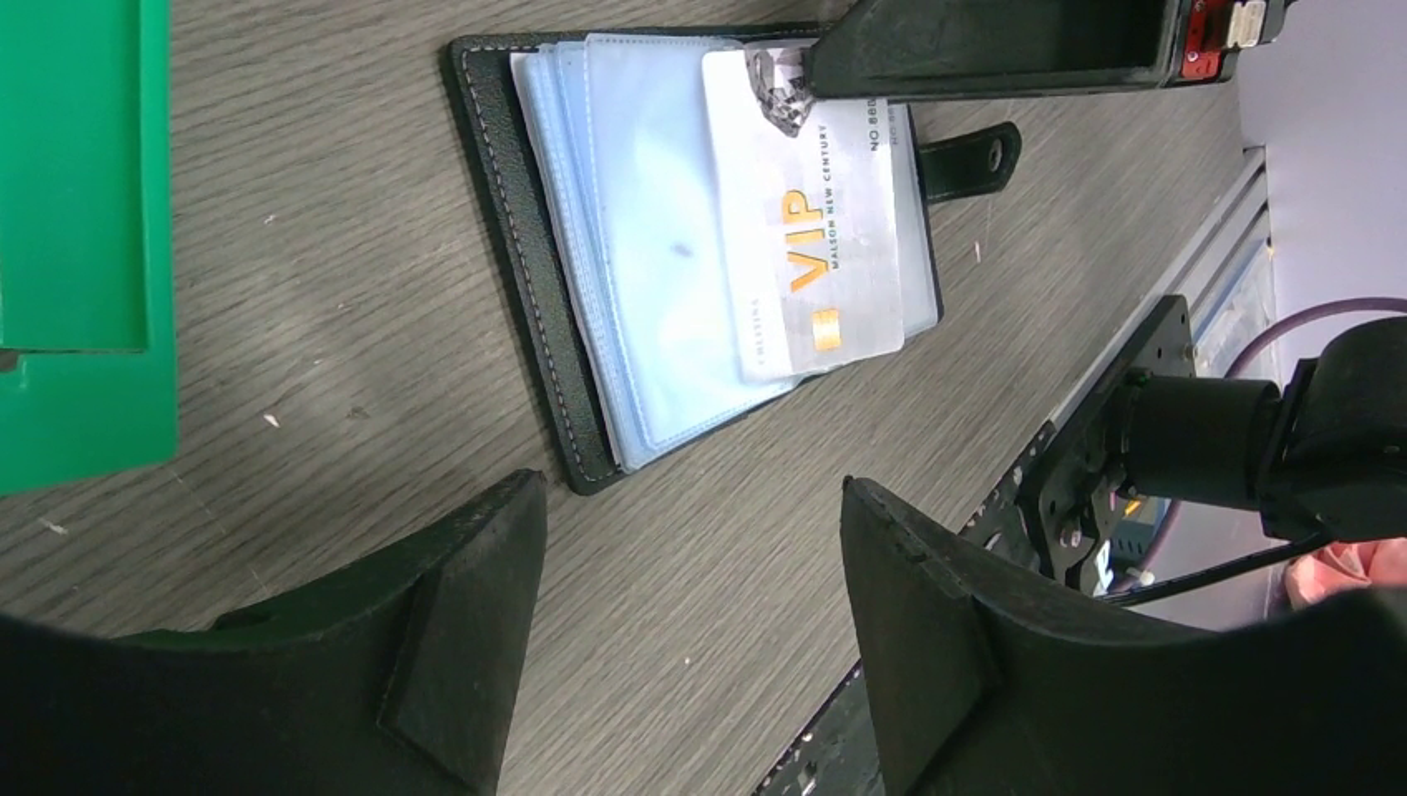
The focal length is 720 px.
[request] Could you estimate how far the whitish VIP card is from the camera (meters)? No need to be exact. Just the number.
[reply] 0.20
[request] From the image, estimate how long the whitish VIP card really is. Measure in meters. No need to be exact. Just the number.
[reply] 0.09
[request] Of the card holder and the green tray, which lies nearer to the camera?
[reply] green tray
